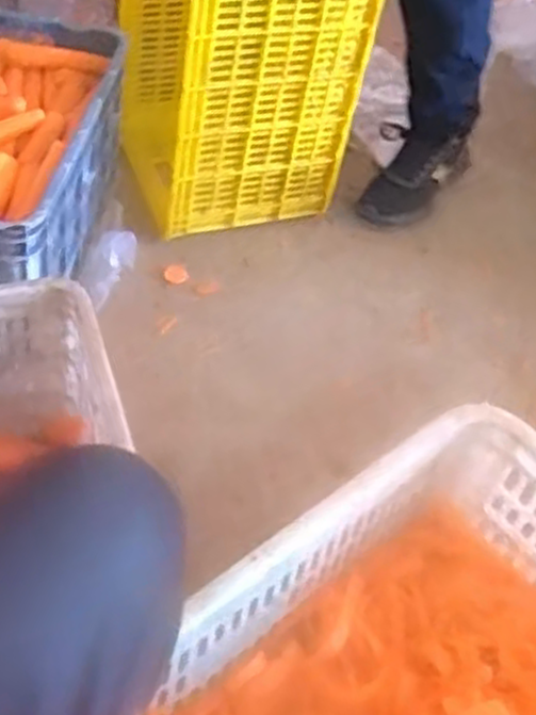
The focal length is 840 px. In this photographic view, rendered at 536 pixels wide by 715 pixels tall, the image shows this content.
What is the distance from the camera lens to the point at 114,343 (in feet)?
4.02

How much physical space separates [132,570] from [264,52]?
900 mm

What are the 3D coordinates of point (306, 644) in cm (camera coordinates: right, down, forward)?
(3.2, 25.0, 79.0)

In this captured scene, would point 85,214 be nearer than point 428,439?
No

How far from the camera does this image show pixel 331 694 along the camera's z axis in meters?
0.77

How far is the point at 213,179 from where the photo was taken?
1329 millimetres

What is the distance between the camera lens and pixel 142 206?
1616 millimetres

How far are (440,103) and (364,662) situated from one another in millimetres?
981

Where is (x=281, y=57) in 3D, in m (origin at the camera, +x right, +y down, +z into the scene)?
(0.022, -0.447, 1.210)

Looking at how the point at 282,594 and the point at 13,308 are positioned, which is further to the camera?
the point at 13,308

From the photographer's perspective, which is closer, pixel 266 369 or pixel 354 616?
pixel 354 616

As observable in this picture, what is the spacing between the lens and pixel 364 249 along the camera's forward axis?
4.771 feet

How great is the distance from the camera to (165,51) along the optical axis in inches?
59.45

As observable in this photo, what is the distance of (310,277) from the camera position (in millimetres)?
1415

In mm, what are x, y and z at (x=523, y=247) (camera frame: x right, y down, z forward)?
(447, -197, 1505)

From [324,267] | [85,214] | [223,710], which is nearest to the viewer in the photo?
[223,710]

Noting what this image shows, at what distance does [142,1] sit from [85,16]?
12.53 inches

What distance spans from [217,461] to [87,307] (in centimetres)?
36.6

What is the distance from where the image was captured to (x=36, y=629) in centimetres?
46.4

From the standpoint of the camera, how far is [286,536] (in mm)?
708

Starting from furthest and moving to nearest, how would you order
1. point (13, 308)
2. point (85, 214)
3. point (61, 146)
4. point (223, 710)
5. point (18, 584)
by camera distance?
point (85, 214) → point (61, 146) → point (13, 308) → point (223, 710) → point (18, 584)

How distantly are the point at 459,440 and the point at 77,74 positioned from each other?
2.812 feet

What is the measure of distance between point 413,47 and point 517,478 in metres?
0.81
